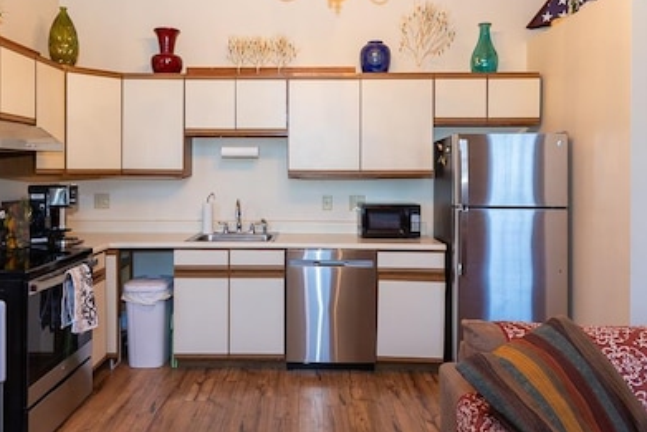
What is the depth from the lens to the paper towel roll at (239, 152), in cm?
437.5
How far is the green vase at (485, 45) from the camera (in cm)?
425.8
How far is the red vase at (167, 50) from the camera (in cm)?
433.6
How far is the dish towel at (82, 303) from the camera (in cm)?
322.9
